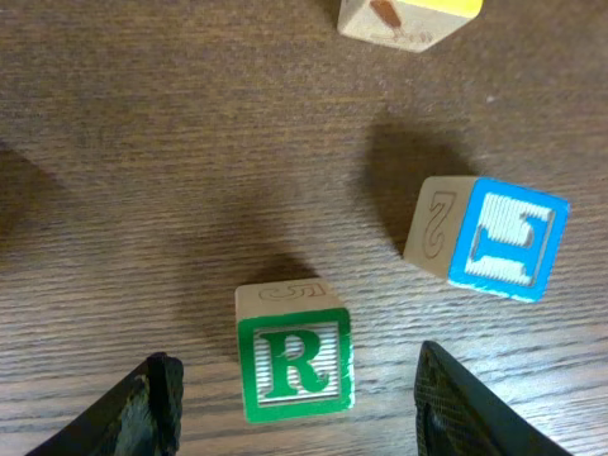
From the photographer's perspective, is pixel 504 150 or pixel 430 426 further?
pixel 504 150

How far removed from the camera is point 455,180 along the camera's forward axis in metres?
0.12

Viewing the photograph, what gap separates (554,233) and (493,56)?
6.8cm

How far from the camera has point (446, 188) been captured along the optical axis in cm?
12.6

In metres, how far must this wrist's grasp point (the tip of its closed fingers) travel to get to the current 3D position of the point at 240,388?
0.06

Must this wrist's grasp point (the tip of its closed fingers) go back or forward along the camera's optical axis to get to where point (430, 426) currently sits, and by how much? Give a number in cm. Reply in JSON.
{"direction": "back", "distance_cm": 2.3}

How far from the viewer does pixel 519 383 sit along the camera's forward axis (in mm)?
160

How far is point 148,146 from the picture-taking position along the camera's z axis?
12.9 cm

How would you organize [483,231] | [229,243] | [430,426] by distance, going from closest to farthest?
[430,426], [483,231], [229,243]

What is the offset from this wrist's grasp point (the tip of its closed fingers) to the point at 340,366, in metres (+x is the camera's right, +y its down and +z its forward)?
(0.015, 0.004, 0.017)

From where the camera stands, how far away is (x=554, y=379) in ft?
0.53

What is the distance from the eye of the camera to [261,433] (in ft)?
0.48

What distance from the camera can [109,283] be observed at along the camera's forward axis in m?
0.13

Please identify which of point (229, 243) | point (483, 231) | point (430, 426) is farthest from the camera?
point (229, 243)

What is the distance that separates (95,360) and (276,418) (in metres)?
0.06

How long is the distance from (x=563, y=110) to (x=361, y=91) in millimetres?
77

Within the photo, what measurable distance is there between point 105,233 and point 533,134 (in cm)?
15.4

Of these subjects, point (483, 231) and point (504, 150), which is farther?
point (504, 150)

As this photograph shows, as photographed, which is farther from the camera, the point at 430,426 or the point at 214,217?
the point at 214,217

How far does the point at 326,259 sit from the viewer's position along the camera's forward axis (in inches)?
5.59

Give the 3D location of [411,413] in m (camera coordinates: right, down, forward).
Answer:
(0.021, 0.036, 0.081)

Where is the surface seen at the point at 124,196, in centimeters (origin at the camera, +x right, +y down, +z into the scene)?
(-5.8, -1.0, 13.0)

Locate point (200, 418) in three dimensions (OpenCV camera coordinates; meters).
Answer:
(-0.036, 0.066, 0.140)

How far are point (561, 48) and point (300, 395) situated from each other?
0.491 ft

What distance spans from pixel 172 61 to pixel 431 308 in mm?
121

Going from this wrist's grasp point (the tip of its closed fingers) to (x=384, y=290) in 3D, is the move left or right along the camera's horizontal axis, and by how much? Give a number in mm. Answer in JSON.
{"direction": "right", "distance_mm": 34}

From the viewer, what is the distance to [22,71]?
12.0 centimetres
